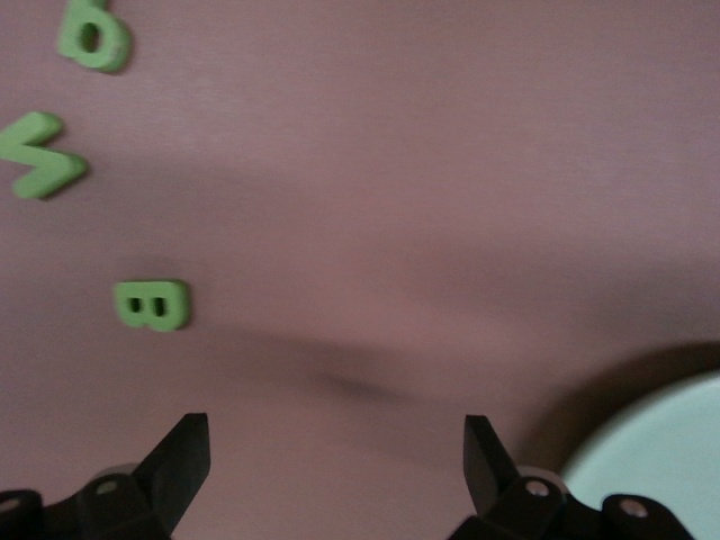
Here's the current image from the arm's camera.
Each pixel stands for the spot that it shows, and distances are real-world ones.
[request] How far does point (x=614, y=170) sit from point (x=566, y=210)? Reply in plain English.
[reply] The vector from point (x=566, y=210) to point (x=614, y=170) has a length of 2.6 centimetres.
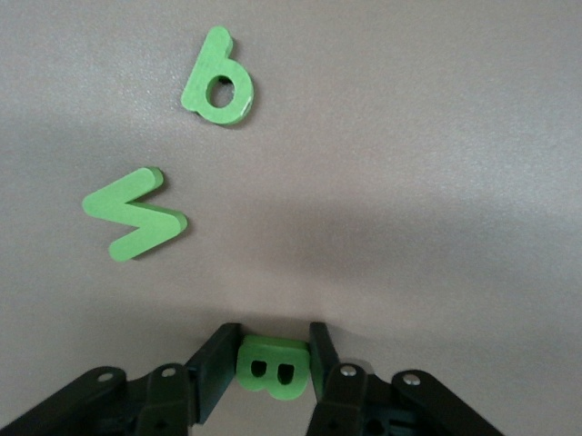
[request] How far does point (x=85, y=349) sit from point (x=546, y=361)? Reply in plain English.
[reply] The vector from point (x=546, y=361) to point (x=85, y=349) has a length of 20.8 centimetres.
